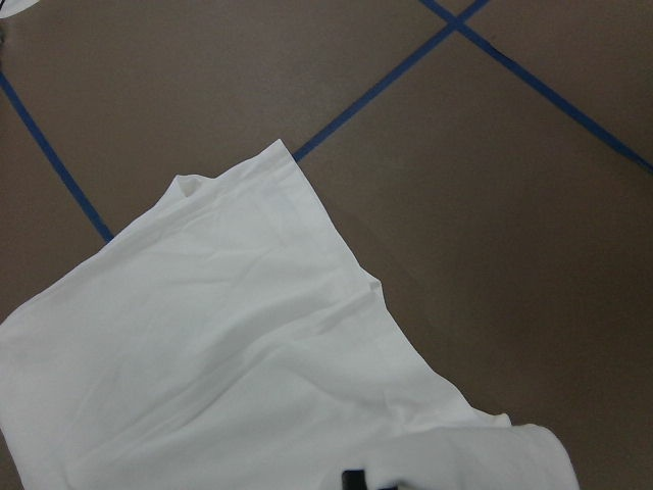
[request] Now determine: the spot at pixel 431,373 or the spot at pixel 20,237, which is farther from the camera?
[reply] That's the spot at pixel 20,237.
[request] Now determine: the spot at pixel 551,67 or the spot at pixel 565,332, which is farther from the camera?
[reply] That's the spot at pixel 551,67.
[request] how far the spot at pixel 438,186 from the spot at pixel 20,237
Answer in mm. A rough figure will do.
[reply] It's about 414 millimeters.
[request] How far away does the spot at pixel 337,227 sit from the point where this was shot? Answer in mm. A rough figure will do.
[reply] Somewhere near 418 millimeters.
